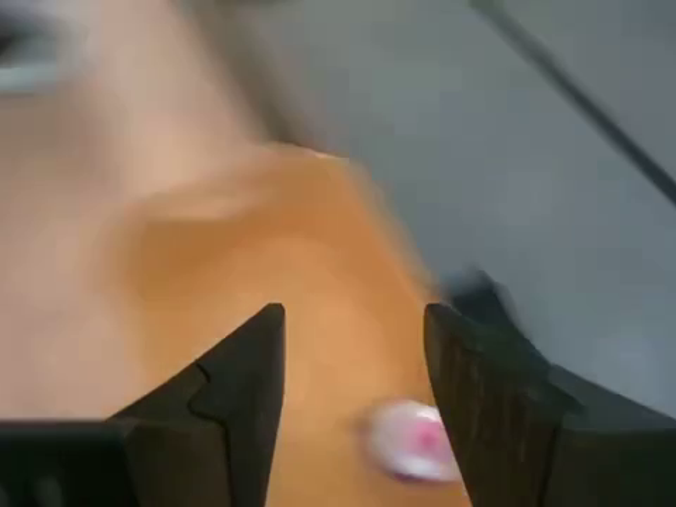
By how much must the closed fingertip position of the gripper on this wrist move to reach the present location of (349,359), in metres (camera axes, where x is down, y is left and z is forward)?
(0.049, -0.005, 0.181)

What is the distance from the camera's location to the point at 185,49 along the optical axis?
0.388 metres

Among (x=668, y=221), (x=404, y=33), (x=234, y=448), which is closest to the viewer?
(x=234, y=448)

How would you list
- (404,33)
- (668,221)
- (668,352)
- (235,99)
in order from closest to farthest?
(235,99) → (668,352) → (668,221) → (404,33)

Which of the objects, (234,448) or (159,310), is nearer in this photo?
(234,448)

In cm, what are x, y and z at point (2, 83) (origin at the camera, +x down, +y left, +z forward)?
(-14.0, 27.7, 35.5)

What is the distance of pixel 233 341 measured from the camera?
0.274 feet

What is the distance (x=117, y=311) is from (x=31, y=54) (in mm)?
211

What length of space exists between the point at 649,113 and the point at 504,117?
50.4cm

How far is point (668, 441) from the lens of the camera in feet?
0.144

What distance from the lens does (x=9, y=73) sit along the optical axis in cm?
34.6

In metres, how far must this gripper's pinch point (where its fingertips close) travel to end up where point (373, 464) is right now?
0.187

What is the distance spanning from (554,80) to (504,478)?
1.820 meters

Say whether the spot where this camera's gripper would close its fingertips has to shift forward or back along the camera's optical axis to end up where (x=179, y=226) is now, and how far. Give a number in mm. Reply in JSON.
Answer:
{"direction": "forward", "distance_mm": 148}

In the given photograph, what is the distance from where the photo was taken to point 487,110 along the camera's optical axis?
153.9cm

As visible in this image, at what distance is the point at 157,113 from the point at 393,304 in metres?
0.240

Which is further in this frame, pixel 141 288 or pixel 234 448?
pixel 141 288

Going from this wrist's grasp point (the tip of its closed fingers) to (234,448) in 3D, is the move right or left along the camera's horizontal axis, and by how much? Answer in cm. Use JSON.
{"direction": "left", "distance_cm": 1.9}

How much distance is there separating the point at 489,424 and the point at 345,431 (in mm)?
211

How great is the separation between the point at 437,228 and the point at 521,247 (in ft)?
0.796

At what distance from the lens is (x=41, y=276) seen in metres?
0.293

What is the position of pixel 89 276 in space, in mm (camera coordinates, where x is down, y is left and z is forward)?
(16, 167, 296)

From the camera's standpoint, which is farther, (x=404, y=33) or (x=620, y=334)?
(x=404, y=33)

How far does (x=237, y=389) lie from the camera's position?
0.231ft

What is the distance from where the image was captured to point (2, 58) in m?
0.319

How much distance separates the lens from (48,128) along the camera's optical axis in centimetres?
34.2

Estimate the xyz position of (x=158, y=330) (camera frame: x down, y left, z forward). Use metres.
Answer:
(0.049, 0.115, 0.286)
